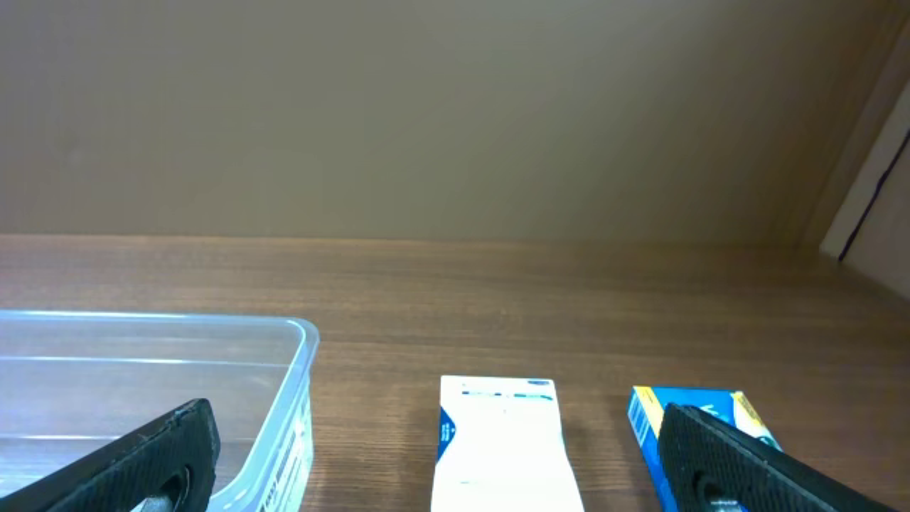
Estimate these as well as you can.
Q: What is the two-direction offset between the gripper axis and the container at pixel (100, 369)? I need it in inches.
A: left by 8.8in; down by 4.6in
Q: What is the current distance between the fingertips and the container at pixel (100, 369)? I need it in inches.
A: around 11.8in
